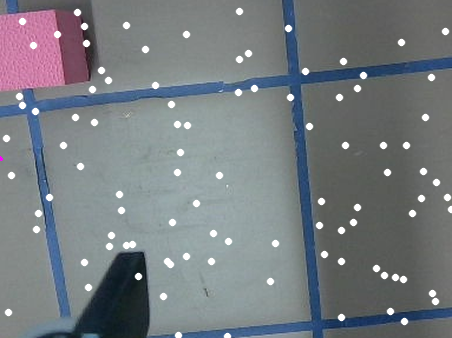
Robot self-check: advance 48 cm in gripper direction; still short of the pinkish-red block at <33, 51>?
no
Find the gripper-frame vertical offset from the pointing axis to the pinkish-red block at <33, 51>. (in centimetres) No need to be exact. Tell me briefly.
The pinkish-red block at <33, 51> is 4 cm up.
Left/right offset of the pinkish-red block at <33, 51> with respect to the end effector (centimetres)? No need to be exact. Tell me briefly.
Around 20 cm to the left.
